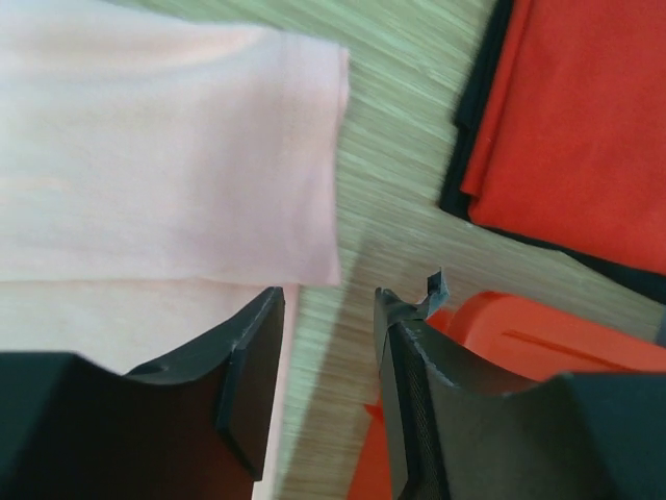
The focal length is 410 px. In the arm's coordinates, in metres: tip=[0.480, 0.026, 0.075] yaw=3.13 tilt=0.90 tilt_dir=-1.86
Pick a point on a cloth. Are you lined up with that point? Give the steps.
Cloth: pixel (168, 145)
Where the gripper would land if lowered vertically: (290, 282)
Error right in the picture ≈ -0.057 m
Error up in the picture ≈ 0.063 m
Picture right, in the arm's axes = (cos(yaw), sin(yaw)) = (cos(3.13), sin(3.13)) = (-1.000, 0.012)
Picture up, in the arm's axes = (-sin(yaw), cos(yaw)) = (-0.012, -1.000)
Move = error right · picture right + error up · picture up = -0.057 · (-1.000, 0.012) + 0.063 · (-0.012, -1.000) = (0.056, -0.064) m
Goal = tip + move = (0.480, 0.026) + (0.056, -0.064) = (0.536, -0.038) m
Length of the move = √(0.056² + (-0.064)²) = 0.085 m
Lined up (within 0.02 m)? 0.085 ≥ 0.02, so no
